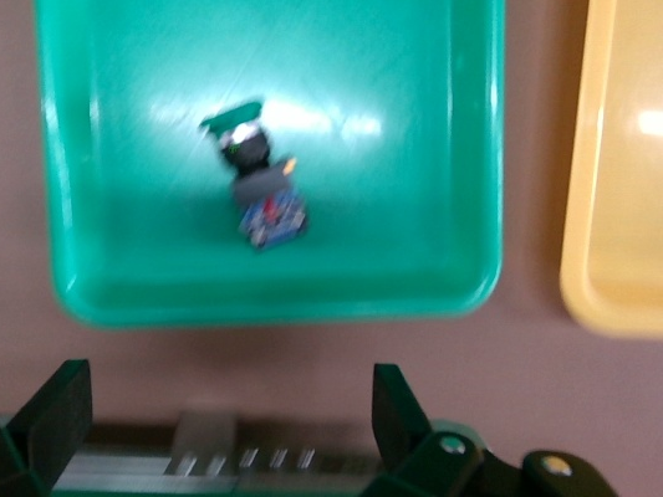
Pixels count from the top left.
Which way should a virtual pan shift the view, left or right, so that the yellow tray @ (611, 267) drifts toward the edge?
left
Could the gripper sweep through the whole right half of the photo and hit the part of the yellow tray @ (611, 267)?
yes
